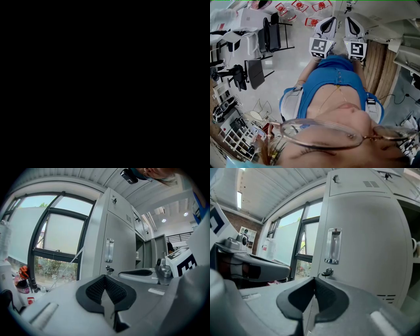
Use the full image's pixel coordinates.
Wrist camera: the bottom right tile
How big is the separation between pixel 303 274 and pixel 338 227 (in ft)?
4.606

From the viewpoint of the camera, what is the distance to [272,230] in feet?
8.451

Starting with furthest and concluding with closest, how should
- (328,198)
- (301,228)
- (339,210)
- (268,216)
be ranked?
(268,216), (301,228), (328,198), (339,210)

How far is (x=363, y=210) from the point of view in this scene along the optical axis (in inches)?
5.00

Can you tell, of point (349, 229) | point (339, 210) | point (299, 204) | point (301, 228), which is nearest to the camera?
point (349, 229)

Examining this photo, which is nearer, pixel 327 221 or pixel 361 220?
pixel 361 220

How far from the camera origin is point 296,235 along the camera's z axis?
4.338 ft

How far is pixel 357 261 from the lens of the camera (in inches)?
5.05

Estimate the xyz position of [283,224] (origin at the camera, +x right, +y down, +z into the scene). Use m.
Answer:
(-1.261, -1.088, 2.077)

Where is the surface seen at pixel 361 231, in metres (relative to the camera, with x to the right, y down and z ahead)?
(0.125, -0.052, 0.130)

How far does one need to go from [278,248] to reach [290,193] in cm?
195.1

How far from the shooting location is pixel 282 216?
2.202m

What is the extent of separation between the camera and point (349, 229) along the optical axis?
0.482ft

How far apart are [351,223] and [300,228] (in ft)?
4.417

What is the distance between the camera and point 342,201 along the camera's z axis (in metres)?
0.167

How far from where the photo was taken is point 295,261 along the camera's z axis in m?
1.326

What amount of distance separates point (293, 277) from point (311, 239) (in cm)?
93.4

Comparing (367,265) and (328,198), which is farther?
(328,198)

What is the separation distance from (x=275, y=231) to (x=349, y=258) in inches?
115.09

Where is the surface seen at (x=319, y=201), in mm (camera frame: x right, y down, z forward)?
(133, -1348, 1268)

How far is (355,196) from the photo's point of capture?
5.54 inches

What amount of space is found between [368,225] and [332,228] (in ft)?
0.345

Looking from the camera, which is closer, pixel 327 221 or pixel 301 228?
pixel 327 221
